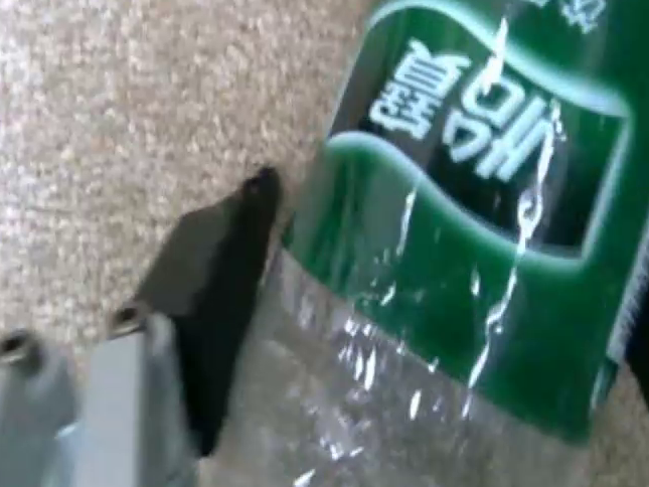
Looking at this photo, what's the depth of the surface at (20,70)? Tell me briefly.
=> Estimated at 14.5cm.
Out of the surface at (246,301) and the surface at (258,46), which is closer in? Answer in a sentence.
=> Pretty sure it's the surface at (246,301).
So how far is the surface at (297,86) from the surface at (258,46)? Tell me briefly.
=> ~1.4cm
How much distance separates the camera from the surface at (187,385)? Answer in a sentence.
=> Its depth is about 9.2cm.
Give me the range from the camera to the surface at (87,10). Tell me briefly.
=> Close to 14.5cm.
What is the Euclidean distance between the surface at (87,10) and the surface at (20,70)? Tell me briefly.
=> Best guess: 2.2cm.
How much distance separates the camera from the surface at (284,14)? Tell me briefly.
=> Looks like 13.8cm.
How far away from the viewer does the surface at (297,86) sit? Answer in a sentence.
=> The camera is 13.6cm from the surface at (297,86).
